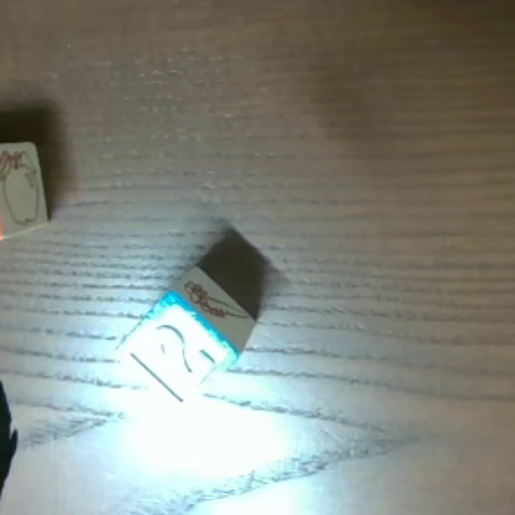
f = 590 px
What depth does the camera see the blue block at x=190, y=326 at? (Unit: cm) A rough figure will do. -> 17cm
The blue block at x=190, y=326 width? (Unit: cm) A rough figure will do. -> 4cm
